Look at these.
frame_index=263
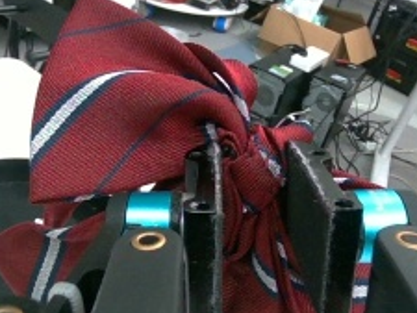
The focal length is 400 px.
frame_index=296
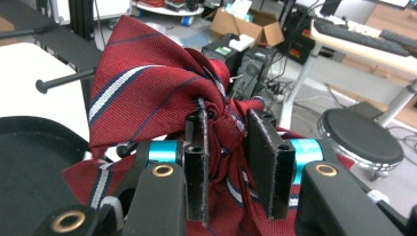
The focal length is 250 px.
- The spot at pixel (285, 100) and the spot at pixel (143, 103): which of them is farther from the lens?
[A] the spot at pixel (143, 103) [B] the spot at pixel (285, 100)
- B
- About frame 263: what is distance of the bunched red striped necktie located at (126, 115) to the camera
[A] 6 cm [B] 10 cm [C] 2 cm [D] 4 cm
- B
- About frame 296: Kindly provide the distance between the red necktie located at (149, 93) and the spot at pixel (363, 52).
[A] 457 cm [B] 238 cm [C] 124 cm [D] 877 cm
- C
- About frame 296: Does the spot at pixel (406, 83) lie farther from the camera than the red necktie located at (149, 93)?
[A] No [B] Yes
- B
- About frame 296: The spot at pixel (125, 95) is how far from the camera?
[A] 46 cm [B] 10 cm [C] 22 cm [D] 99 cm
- B
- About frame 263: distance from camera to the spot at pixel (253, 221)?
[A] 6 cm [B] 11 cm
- B
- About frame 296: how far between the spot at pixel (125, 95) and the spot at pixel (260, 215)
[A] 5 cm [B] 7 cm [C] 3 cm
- B
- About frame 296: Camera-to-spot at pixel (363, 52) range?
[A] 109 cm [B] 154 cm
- A
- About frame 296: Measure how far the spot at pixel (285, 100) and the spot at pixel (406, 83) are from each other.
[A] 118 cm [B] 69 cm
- B
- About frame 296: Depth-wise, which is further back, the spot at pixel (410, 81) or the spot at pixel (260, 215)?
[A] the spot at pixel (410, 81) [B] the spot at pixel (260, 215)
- A
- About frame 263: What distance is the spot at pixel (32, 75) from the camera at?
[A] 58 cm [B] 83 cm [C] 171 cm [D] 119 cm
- A
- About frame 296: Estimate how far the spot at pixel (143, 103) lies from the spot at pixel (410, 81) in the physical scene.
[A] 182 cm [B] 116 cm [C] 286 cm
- A
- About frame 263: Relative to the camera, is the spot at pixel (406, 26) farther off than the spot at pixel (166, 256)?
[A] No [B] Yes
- B
